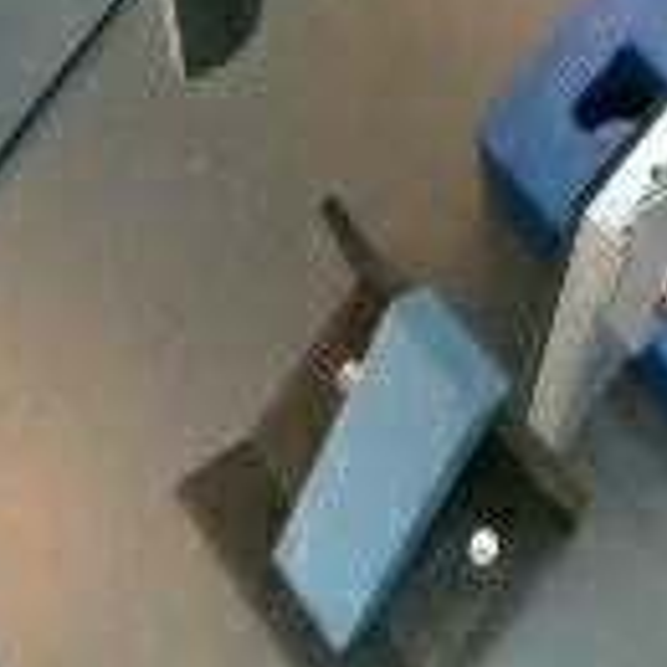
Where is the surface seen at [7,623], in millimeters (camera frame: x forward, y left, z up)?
(368, 151, -101)

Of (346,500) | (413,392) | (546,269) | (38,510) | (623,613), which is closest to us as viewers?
(413,392)

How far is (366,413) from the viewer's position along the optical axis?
0.906ft

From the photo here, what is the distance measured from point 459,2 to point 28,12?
21.3cm

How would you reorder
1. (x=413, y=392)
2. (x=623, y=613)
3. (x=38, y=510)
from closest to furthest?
1. (x=413, y=392)
2. (x=623, y=613)
3. (x=38, y=510)

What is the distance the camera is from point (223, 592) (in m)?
0.347

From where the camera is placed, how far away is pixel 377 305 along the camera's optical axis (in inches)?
13.65

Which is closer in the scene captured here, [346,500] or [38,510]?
[346,500]

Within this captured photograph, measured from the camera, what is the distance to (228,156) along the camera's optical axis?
1.266 ft

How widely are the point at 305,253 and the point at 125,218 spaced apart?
94 millimetres

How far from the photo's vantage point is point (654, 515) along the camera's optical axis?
312 mm

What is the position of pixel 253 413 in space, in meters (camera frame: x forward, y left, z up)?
(0.359, 0.036, -0.027)

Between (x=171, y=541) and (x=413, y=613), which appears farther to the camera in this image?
(x=171, y=541)

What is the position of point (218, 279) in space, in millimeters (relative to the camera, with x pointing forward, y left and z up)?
(375, 54, 19)

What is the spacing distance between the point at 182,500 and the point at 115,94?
17.3 cm

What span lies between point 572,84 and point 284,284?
14.1 centimetres

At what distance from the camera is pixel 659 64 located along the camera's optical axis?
29.4cm

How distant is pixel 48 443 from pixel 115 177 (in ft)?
0.338

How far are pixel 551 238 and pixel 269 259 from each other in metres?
0.130

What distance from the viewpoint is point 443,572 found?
0.320 meters

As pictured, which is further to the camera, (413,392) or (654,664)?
(654,664)

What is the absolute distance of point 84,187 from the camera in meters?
0.402

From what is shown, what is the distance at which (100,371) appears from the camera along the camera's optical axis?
0.381 metres
